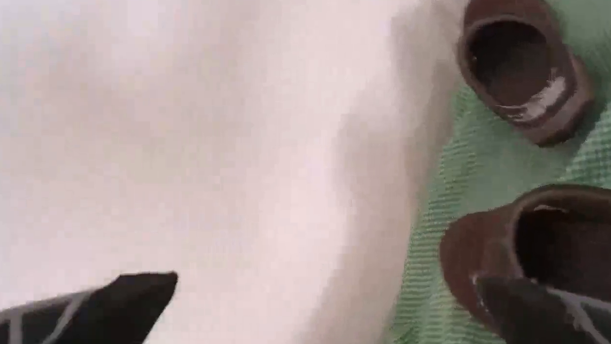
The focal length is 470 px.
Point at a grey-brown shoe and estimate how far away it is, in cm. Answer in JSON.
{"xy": [516, 61], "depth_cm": 45.1}
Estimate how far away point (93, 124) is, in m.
0.397
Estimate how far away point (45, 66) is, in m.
0.387
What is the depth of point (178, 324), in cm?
39.0
